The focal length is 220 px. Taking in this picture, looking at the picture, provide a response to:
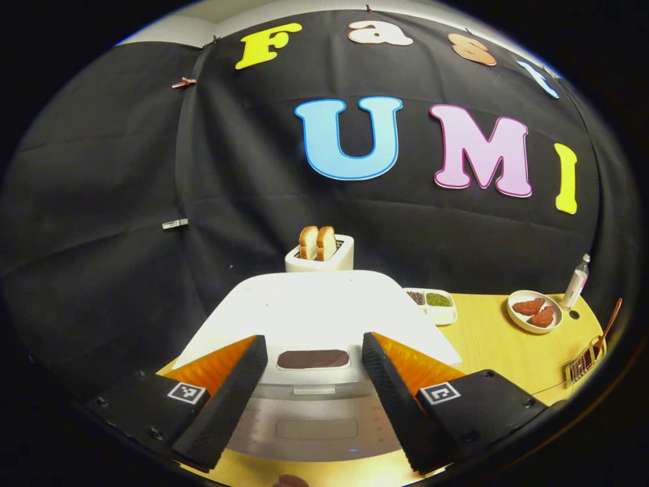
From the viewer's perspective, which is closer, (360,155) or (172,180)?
(360,155)

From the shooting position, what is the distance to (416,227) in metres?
0.592

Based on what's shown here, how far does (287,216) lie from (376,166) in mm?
326

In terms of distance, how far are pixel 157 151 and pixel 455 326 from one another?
3.719ft

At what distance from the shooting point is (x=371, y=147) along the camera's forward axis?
55.3cm

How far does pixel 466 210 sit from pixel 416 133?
0.949 ft

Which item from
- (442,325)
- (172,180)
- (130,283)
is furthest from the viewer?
(172,180)

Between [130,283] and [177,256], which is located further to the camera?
[177,256]

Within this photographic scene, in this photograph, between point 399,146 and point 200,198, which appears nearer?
point 399,146

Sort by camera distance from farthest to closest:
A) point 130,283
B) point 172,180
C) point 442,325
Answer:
point 172,180 → point 130,283 → point 442,325

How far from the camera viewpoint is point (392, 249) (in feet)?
2.067

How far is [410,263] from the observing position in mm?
628

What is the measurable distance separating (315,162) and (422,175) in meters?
0.315

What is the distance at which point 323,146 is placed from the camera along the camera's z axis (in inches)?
23.00

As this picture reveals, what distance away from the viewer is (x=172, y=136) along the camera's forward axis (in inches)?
23.51

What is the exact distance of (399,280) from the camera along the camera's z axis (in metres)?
0.653

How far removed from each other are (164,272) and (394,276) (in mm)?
835

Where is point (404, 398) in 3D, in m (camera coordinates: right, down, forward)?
(0.037, 0.078, 0.067)

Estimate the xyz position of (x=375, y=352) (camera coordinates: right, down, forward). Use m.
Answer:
(0.034, 0.080, 0.121)

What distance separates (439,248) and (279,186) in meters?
0.542

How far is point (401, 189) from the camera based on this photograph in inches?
22.44

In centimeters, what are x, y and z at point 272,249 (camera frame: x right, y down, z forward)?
(-18.1, 2.2, 73.2)

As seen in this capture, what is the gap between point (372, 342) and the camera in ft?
0.444
